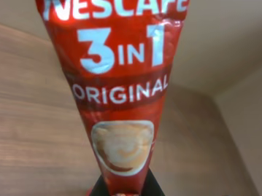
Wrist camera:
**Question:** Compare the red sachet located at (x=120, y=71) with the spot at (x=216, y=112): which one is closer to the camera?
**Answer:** red sachet located at (x=120, y=71)

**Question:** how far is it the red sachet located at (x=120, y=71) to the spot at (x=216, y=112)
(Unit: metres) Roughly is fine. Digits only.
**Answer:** 1.11

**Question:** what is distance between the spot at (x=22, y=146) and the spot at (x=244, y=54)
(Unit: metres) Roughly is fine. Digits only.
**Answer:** 0.84

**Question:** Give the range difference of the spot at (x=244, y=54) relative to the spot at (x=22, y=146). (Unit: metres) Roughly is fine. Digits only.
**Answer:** 0.44

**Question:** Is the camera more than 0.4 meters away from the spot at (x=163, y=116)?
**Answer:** Yes

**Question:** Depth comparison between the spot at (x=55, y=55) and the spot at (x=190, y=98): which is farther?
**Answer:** spot at (x=190, y=98)

